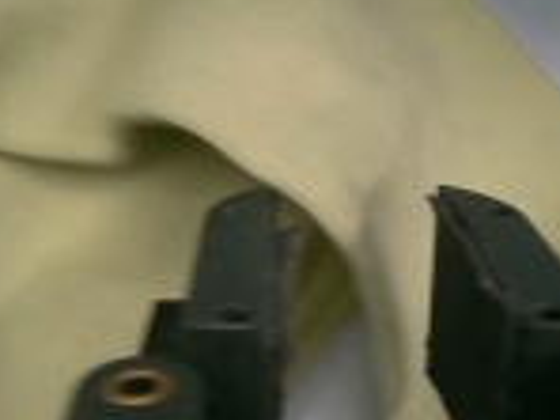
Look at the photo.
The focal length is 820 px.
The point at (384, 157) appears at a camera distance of thirteen centimetres.
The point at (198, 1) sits fourteen centimetres from the camera.
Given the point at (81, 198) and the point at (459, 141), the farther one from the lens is the point at (459, 141).
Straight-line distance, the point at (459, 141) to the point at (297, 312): five centimetres.
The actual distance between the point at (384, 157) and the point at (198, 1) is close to four centimetres.
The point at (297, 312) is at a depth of eleven centimetres.
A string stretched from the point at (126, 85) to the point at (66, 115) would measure one centimetre.
